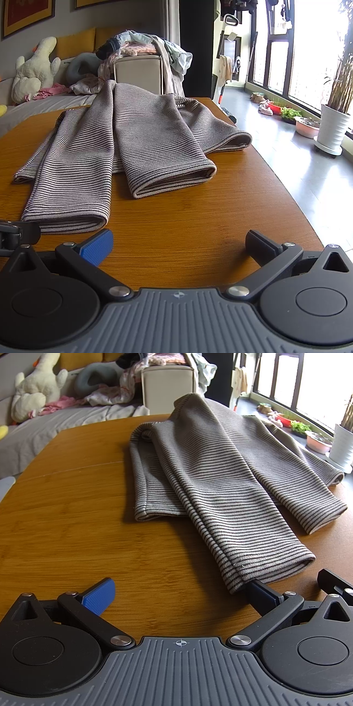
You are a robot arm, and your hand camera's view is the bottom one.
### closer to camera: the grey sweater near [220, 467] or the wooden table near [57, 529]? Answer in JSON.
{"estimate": "wooden table"}

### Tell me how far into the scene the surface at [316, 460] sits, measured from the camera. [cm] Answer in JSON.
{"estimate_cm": 28.9}

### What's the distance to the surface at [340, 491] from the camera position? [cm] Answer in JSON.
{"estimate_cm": 25.2}

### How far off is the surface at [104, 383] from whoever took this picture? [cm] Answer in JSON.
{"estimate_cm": 107.1}

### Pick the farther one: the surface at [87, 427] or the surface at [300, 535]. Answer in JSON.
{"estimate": "surface at [87, 427]"}

